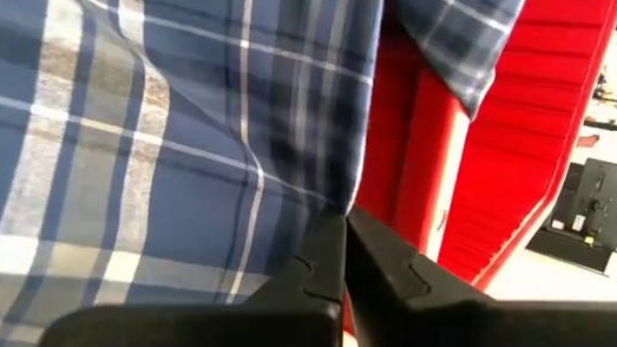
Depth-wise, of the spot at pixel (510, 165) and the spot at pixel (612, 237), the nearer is the spot at pixel (510, 165).
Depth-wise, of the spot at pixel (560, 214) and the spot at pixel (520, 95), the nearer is the spot at pixel (520, 95).
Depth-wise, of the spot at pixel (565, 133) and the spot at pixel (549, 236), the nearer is the spot at pixel (565, 133).
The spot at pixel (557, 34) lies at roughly 45cm from the camera.
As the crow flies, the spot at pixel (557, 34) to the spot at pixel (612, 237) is 249cm.
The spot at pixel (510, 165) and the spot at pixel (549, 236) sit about 247cm from each other.
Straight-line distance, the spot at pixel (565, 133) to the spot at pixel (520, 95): 7cm.
